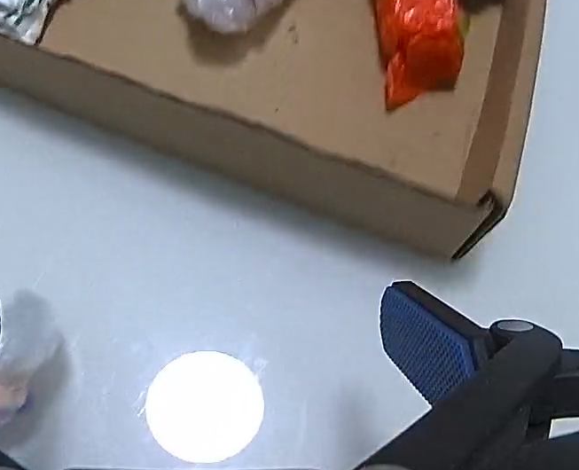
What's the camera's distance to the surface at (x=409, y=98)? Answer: Roughly 232 millimetres.
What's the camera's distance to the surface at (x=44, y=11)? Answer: Roughly 232 millimetres.
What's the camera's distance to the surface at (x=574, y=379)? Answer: Roughly 91 millimetres.
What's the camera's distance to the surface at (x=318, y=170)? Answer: Roughly 192 millimetres.
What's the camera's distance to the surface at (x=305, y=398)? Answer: Roughly 190 millimetres.
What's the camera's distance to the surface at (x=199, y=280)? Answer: Roughly 203 millimetres.
